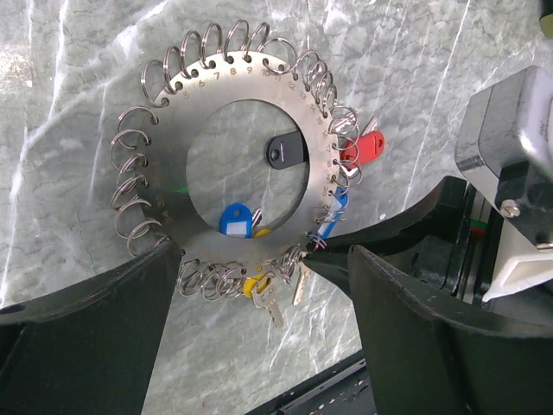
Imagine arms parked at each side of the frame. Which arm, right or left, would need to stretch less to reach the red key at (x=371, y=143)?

right

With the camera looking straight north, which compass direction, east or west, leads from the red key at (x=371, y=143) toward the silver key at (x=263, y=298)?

west

